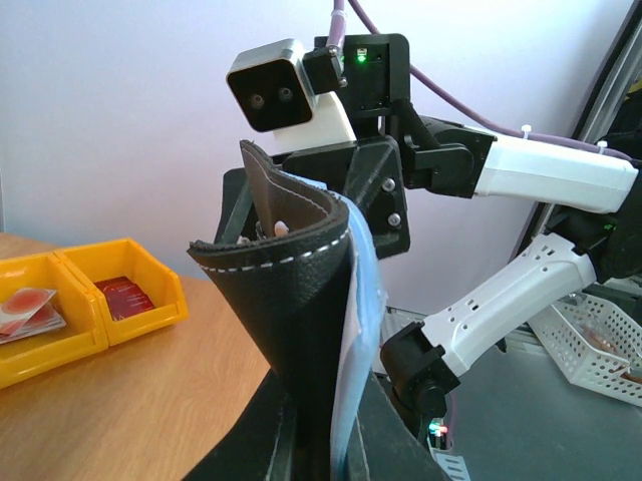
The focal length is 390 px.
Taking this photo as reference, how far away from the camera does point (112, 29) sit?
621 mm

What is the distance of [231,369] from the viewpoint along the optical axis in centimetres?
55.6

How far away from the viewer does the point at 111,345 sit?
509mm

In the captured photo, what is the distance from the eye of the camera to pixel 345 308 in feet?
0.237

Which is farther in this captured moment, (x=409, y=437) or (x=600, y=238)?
(x=600, y=238)

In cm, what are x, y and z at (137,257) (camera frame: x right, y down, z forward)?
(-29.4, 3.2, 63.9)

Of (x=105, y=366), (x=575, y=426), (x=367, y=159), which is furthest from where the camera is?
(x=575, y=426)

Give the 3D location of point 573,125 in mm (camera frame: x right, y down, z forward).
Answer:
(439, -192, 667)

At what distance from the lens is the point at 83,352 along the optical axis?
483 millimetres

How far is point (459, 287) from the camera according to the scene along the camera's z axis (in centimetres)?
79.6

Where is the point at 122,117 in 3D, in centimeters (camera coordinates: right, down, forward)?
(-33.7, -20.7, 67.3)

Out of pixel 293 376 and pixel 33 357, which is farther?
pixel 33 357

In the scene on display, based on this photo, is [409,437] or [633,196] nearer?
[409,437]

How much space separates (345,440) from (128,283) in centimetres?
65.8

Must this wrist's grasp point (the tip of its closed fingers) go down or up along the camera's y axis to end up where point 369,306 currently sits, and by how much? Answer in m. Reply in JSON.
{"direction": "up", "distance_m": 0.022}

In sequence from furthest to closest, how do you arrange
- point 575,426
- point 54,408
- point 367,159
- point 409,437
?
1. point 575,426
2. point 54,408
3. point 367,159
4. point 409,437

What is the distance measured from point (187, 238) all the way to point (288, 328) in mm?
726

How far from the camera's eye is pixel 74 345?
0.476 metres

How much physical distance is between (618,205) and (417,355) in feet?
0.840

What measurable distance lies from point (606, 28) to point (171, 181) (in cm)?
76.0

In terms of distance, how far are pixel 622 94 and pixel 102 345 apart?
33.68 inches

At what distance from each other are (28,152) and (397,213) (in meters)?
0.753

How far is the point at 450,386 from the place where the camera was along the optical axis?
449 millimetres

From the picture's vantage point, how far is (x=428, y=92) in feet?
2.107

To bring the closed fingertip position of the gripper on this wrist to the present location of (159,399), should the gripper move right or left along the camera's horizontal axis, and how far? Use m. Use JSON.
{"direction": "left", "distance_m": 0.195}

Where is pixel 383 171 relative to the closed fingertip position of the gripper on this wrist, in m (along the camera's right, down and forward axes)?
(0.034, -0.069, 0.112)

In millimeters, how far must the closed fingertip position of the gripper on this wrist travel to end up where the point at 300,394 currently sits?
22
